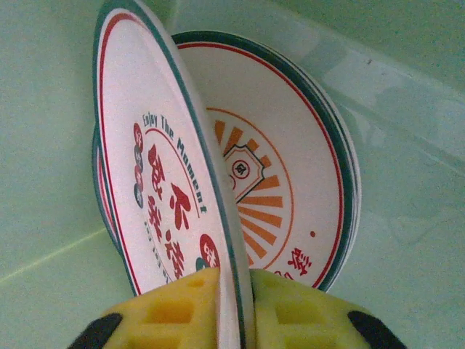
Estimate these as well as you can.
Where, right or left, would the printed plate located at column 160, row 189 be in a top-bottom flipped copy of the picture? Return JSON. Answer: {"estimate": "left"}
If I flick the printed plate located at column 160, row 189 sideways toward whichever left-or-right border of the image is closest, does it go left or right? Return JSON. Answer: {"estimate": "left"}
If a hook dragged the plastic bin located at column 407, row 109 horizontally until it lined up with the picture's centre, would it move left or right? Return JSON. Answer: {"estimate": "left"}
